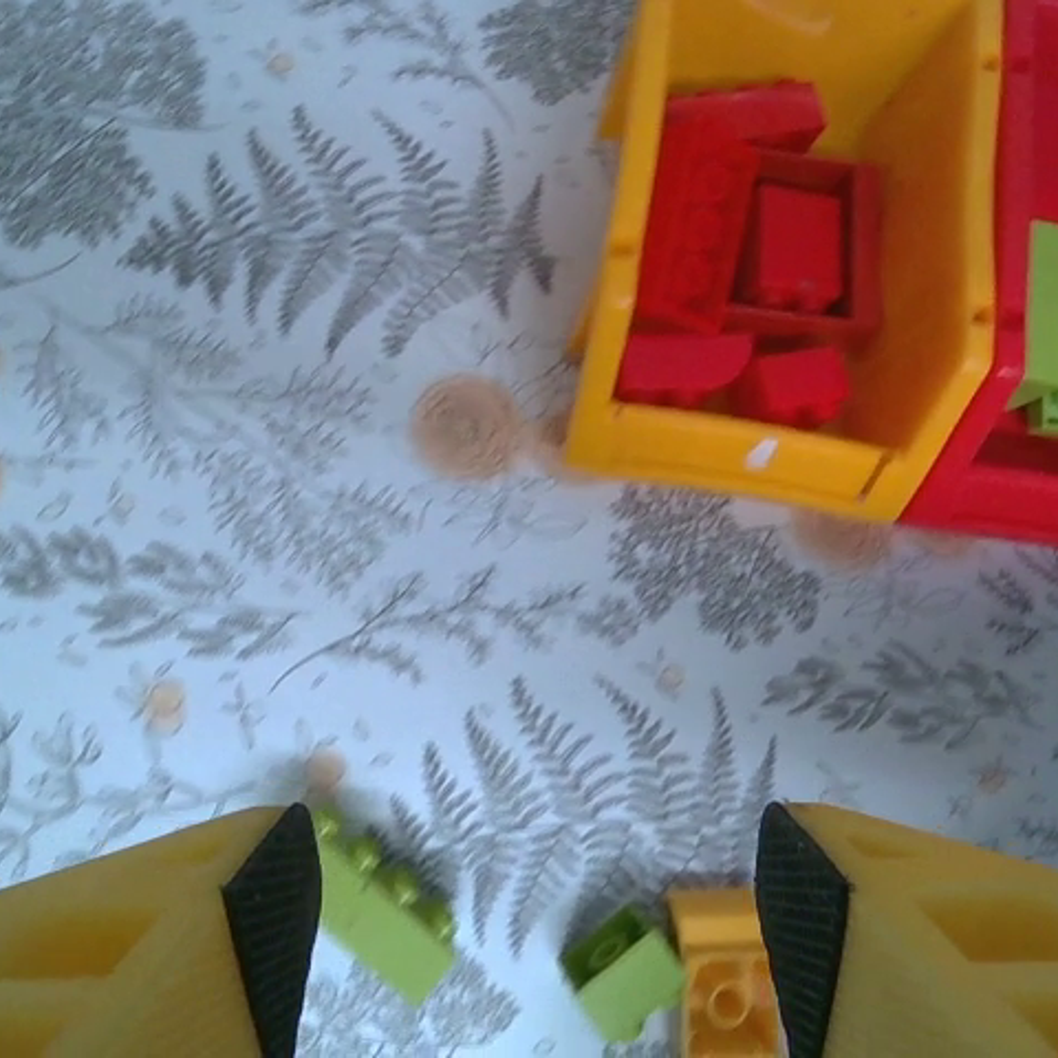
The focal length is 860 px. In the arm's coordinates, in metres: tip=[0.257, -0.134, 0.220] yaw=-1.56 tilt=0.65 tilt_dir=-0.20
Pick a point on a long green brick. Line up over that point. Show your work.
Long green brick: pixel (384, 900)
Where the gripper would land: (438, 740)
Offset right in the picture ~ -0.017 m
Offset up in the picture ~ -0.045 m
Picture right, in the arm's axes = (cos(yaw), sin(yaw)) = (cos(-1.56), sin(-1.56)) = (0.011, -1.000)
Picture up, in the arm's axes = (-sin(yaw), cos(yaw)) = (1.000, 0.011)
Move = offset right * picture right + offset up * picture up = -0.017 * (0.011, -1.000) + (-0.045) * (1.000, 0.011) = (-0.045, 0.017) m
New position = tip + move = (0.257, -0.134) + (-0.045, 0.017) = (0.212, -0.117) m
Distance to move = sqrt((-0.045)**2 + 0.017**2) = 0.048 m
Already lined up (within 0.02 m)? 0.048 >= 0.02, so no
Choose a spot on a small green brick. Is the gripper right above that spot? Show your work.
Small green brick: pixel (620, 973)
Where the gripper would land: (438, 740)
Offset right in the picture ~ 0.053 m
Offset up in the picture ~ -0.070 m
Picture right, in the arm's axes = (cos(yaw), sin(yaw)) = (cos(-1.56), sin(-1.56)) = (0.011, -1.000)
Picture up, in the arm's axes = (-sin(yaw), cos(yaw)) = (1.000, 0.011)
Move = offset right * picture right + offset up * picture up = 0.053 * (0.011, -1.000) + (-0.070) * (1.000, 0.011) = (-0.069, -0.054) m
New position = tip + move = (0.257, -0.134) + (-0.069, -0.054) = (0.188, -0.188) m
Distance to move = sqrt((-0.069)**2 + (-0.054)**2) = 0.088 m
Lined up (within 0.02 m)? 0.088 >= 0.02, so no
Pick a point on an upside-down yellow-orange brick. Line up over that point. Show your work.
Upside-down yellow-orange brick: pixel (724, 992)
Where the gripper would land: (438, 740)
Offset right in the picture ~ 0.090 m
Offset up in the picture ~ -0.081 m
Picture right, in the arm's axes = (cos(yaw), sin(yaw)) = (cos(-1.56), sin(-1.56)) = (0.011, -1.000)
Picture up, in the arm's axes = (-sin(yaw), cos(yaw)) = (1.000, 0.011)
Move = offset right * picture right + offset up * picture up = 0.090 * (0.011, -1.000) + (-0.081) * (1.000, 0.011) = (-0.080, -0.091) m
New position = tip + move = (0.257, -0.134) + (-0.080, -0.091) = (0.177, -0.225) m
Distance to move = sqrt((-0.080)**2 + (-0.091)**2) = 0.121 m
Already lined up (within 0.02 m)? 0.121 >= 0.02, so no
